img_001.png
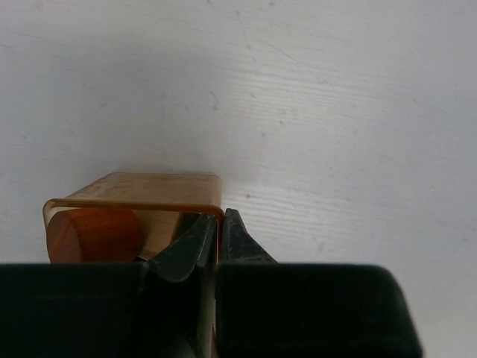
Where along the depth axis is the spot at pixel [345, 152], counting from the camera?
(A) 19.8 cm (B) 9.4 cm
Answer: A
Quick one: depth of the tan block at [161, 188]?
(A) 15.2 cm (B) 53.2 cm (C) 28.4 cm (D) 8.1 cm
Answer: A
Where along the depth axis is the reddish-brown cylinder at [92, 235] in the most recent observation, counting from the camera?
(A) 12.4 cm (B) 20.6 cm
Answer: A
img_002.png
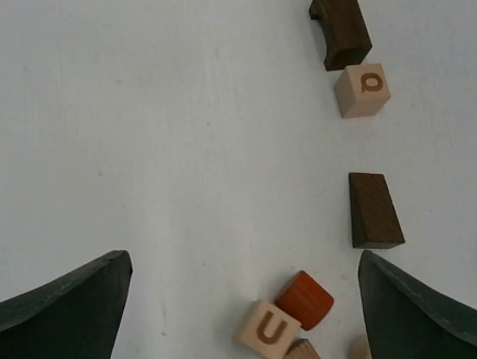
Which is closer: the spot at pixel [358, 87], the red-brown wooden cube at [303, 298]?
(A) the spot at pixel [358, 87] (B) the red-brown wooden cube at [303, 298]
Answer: B
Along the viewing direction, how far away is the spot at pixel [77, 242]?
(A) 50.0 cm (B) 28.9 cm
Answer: B
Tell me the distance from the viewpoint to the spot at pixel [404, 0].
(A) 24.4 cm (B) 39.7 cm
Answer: B
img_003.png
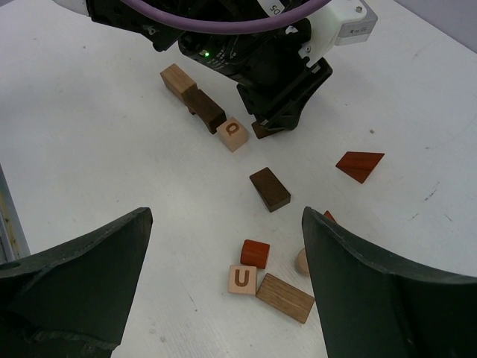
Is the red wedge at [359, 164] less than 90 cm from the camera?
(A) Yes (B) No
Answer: A
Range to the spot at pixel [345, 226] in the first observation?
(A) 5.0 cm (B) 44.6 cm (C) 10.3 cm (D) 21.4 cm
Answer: D
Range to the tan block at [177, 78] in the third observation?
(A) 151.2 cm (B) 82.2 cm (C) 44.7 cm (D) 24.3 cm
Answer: C
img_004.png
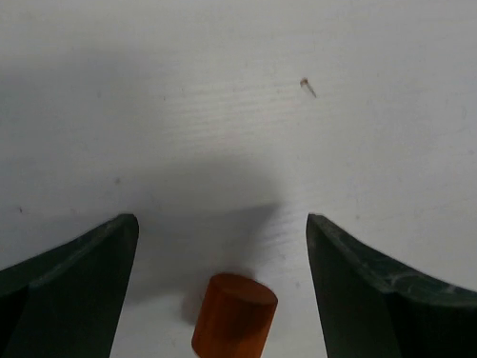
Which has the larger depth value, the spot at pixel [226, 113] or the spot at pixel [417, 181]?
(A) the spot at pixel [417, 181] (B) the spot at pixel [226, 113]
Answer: A
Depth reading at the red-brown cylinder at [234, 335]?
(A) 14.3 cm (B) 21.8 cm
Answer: A
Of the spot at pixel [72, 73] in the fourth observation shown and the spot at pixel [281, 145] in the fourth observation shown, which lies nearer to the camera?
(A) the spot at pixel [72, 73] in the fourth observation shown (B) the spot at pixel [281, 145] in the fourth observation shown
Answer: A
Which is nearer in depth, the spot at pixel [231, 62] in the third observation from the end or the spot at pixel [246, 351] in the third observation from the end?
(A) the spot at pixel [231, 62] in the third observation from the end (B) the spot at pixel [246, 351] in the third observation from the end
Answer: B
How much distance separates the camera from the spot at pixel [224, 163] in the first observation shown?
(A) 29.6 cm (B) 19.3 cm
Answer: B
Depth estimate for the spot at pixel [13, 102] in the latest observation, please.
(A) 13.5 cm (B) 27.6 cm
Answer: A
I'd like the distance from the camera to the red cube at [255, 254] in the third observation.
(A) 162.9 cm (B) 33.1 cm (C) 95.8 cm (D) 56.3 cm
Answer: B
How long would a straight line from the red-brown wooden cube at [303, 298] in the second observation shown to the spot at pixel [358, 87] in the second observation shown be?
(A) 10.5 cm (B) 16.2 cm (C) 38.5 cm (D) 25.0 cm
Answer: B
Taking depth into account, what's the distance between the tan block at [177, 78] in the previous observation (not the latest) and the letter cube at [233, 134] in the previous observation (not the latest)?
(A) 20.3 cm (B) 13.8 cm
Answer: B
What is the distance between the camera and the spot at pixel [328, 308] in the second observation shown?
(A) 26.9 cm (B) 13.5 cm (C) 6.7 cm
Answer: A
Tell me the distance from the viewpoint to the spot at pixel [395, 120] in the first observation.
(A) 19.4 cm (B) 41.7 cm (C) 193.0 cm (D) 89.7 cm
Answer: A
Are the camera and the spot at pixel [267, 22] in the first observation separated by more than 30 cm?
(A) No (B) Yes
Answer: A
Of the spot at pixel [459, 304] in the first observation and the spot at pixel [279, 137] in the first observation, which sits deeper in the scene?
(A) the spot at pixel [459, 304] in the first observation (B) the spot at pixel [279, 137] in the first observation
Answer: A
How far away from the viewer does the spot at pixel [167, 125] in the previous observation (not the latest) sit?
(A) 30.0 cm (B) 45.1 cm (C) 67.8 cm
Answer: B
